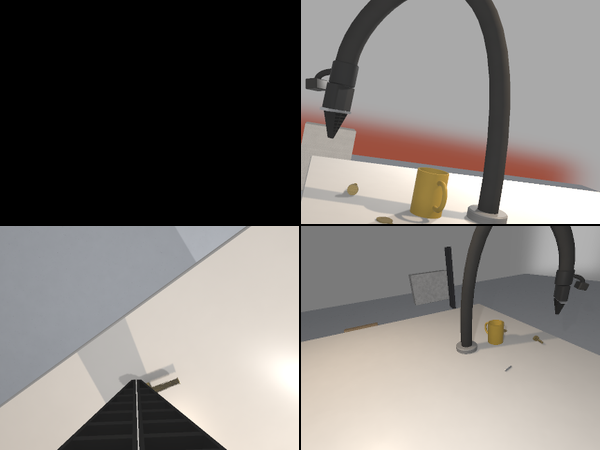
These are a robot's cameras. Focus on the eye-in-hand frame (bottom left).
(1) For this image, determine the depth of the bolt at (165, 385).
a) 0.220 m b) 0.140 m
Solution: a
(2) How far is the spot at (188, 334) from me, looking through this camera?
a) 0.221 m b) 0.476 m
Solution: a
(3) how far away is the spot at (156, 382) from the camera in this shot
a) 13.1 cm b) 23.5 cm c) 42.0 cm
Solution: b
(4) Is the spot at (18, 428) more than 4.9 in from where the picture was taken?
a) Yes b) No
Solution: a
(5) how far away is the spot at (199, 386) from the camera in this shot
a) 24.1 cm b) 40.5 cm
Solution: a
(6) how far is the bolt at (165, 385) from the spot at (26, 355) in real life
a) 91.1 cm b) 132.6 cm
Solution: a
